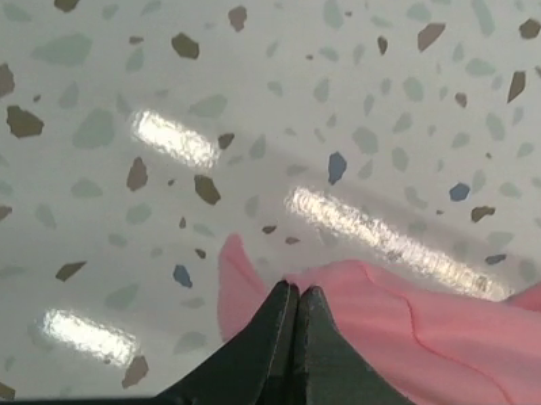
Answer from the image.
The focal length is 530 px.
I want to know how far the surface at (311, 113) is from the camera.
34.8 cm
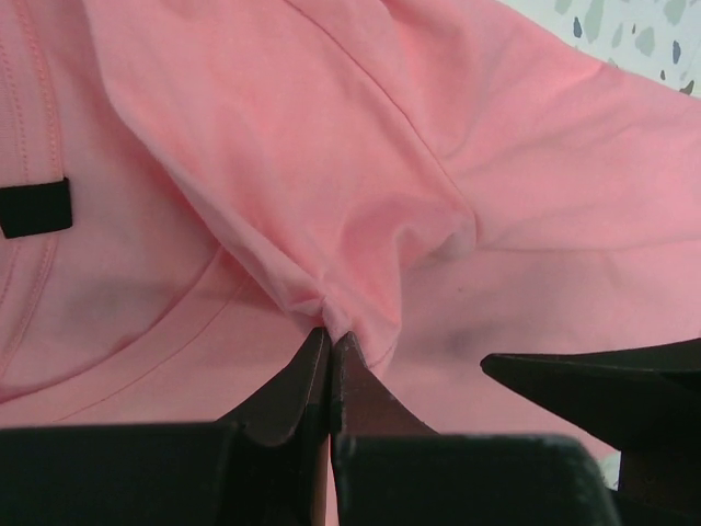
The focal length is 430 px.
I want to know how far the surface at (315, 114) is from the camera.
17.2 cm
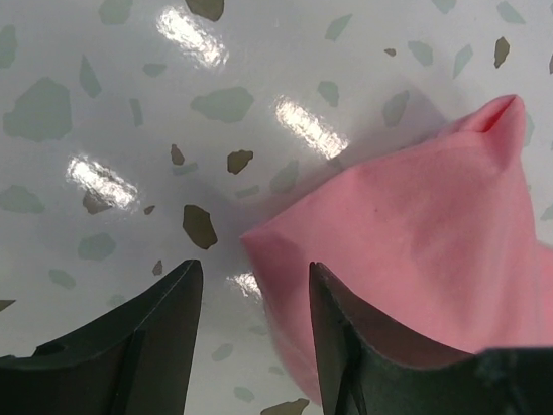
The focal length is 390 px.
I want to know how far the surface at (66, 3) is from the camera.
14.2 cm
